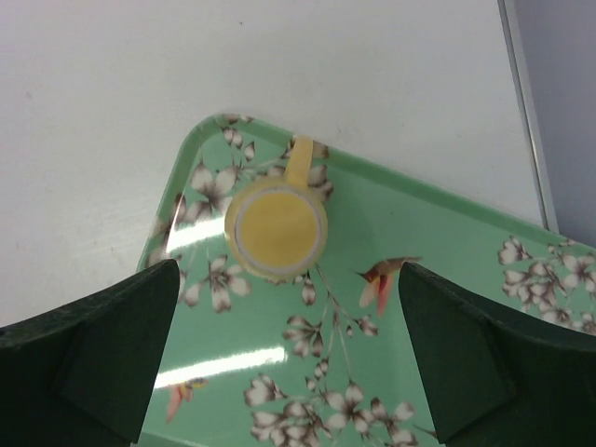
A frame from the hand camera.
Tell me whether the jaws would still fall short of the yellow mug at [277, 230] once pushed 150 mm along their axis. No.
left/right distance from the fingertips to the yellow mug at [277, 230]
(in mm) 9 mm left.
